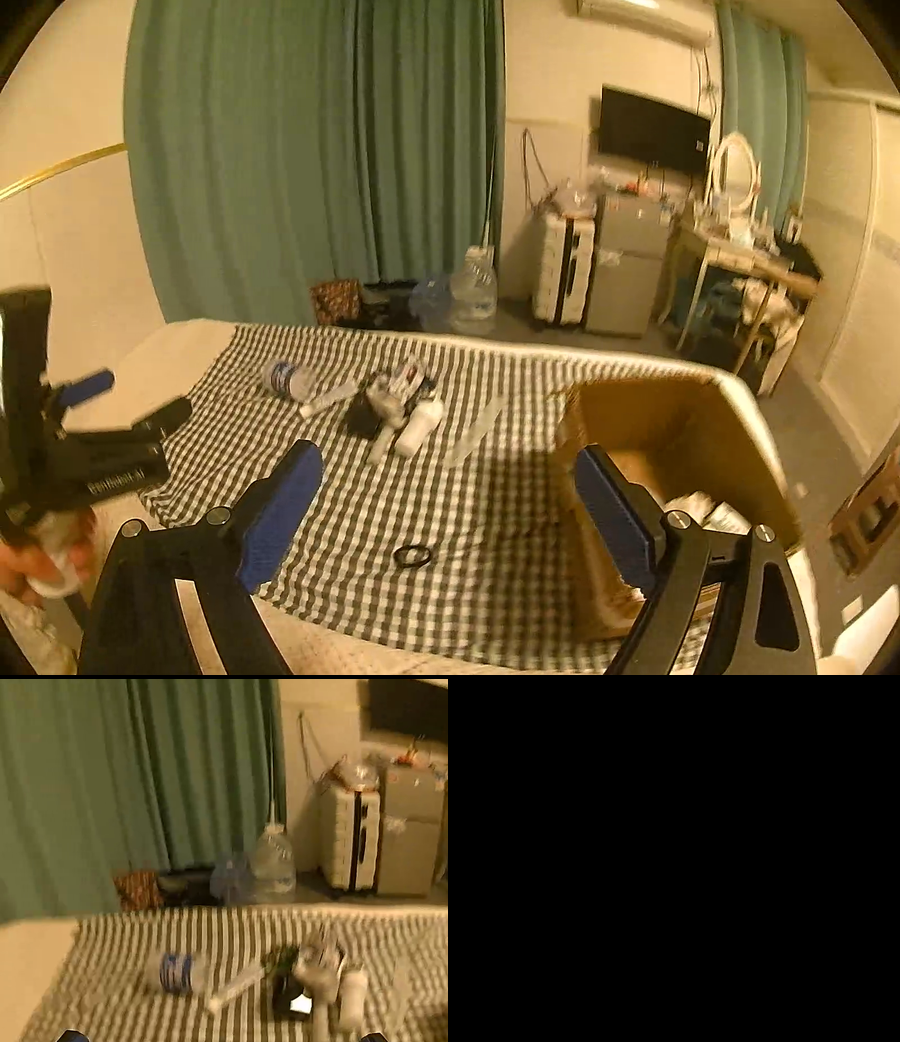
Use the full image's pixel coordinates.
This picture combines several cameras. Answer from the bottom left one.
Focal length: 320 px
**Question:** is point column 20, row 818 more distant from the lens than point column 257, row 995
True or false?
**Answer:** True

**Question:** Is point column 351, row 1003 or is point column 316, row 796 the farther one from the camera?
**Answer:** Point column 316, row 796

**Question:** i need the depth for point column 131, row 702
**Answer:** 1.89 metres

